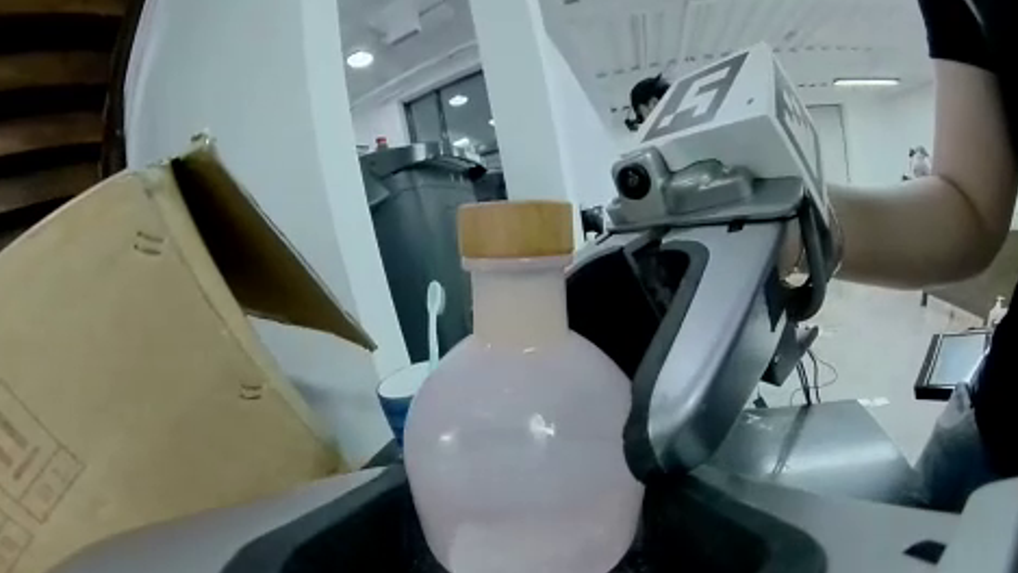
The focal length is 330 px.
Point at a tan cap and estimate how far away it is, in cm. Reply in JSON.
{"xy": [517, 228], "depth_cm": 6.4}
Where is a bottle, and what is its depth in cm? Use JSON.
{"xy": [528, 493], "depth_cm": 6.2}
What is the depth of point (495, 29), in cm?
110.9
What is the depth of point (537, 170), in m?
1.23
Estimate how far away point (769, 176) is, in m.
0.11
